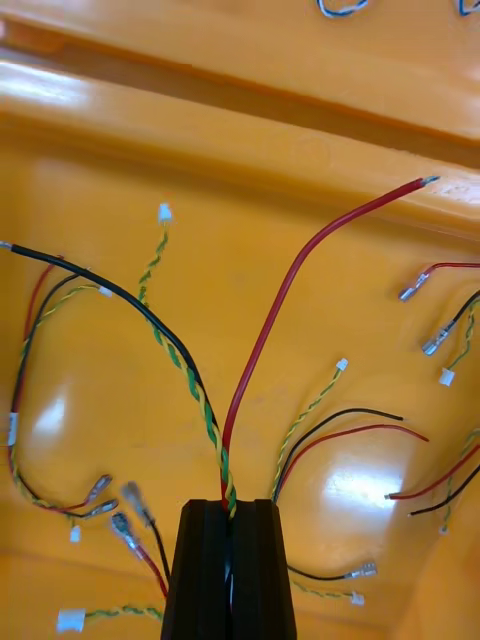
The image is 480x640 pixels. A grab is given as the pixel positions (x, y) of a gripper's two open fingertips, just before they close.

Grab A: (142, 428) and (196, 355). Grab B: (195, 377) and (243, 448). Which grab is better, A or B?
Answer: B

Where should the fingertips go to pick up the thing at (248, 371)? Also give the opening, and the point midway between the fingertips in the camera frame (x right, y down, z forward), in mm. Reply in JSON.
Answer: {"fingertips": [[221, 458], [236, 342]], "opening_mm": 72, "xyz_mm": [-2, 46, 215]}

